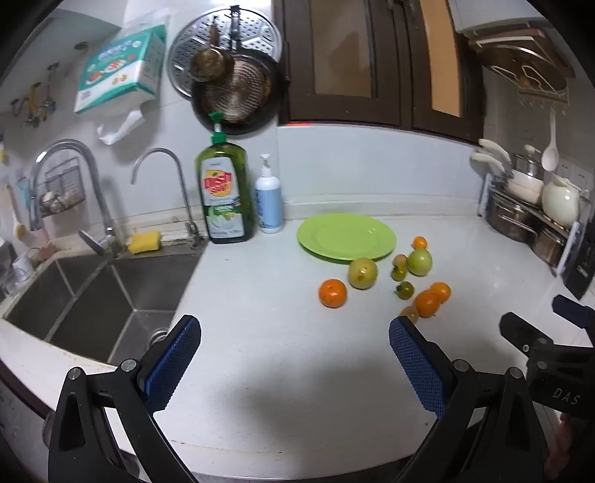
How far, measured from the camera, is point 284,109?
528 millimetres

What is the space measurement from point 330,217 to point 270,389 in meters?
0.439

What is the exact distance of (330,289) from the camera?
31.5 centimetres

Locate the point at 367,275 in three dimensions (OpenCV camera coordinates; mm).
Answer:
(111, 35, 334)

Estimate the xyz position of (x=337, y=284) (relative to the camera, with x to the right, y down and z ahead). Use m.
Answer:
(0.061, 0.045, 0.321)

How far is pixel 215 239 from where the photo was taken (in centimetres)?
50.0

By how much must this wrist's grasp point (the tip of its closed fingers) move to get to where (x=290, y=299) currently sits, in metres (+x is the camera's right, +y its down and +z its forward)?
(-0.006, 0.038, 0.217)

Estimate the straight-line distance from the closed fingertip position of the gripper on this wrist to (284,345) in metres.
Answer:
0.166

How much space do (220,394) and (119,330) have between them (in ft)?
1.723

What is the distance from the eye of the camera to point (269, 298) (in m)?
0.351

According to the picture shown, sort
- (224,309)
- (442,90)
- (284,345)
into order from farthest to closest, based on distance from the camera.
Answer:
(442,90) > (224,309) > (284,345)

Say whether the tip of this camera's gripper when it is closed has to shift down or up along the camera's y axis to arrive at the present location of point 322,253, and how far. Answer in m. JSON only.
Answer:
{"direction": "up", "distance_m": 0.033}

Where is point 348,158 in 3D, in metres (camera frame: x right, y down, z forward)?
(0.139, -0.245, 0.549)

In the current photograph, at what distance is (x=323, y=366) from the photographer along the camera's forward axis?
0.243 metres

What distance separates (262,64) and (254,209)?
0.359 metres

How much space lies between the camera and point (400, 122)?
553mm

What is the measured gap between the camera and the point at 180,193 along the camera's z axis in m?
0.558

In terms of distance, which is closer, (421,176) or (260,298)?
(260,298)

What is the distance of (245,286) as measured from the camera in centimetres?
37.7

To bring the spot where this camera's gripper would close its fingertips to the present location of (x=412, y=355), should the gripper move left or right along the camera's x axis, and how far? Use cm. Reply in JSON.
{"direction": "right", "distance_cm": 5.1}

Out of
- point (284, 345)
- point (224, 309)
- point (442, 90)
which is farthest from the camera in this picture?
point (442, 90)

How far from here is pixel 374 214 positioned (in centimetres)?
61.9

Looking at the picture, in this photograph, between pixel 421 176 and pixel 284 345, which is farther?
pixel 421 176

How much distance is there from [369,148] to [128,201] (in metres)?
0.711

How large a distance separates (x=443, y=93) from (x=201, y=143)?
774 mm

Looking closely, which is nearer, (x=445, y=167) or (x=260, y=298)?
(x=260, y=298)

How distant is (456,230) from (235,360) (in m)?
0.642
